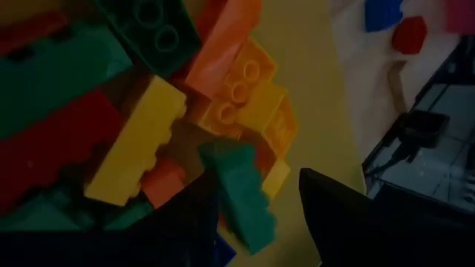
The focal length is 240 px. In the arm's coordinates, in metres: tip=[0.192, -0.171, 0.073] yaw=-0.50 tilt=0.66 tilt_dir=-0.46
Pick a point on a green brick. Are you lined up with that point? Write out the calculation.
Green brick: at (241, 188)
Going straight down, the gripper lands at: (240, 165)
Gap right in the picture: about 0.000 m
Gap up in the picture: about -0.012 m
Picture right, in the arm's axes = (cos(yaw), sin(yaw)) = (cos(-0.50), sin(-0.50)) = (0.878, -0.479)
Picture up, in the arm's axes = (-sin(yaw), cos(yaw)) = (0.479, 0.878)
Move = gap right * picture right + gap up * picture up = 0.000 * (0.878, -0.479) + (-0.012) * (0.479, 0.878) = (-0.006, -0.011) m
Target = tip + move = (0.192, -0.171) + (-0.006, -0.011) = (0.186, -0.182) m
Distance to move = sqrt((-0.006)^2 + (-0.011)^2) = 0.013 m
Lined up (within 0.02 m)? 0.013 < 0.02, so yes
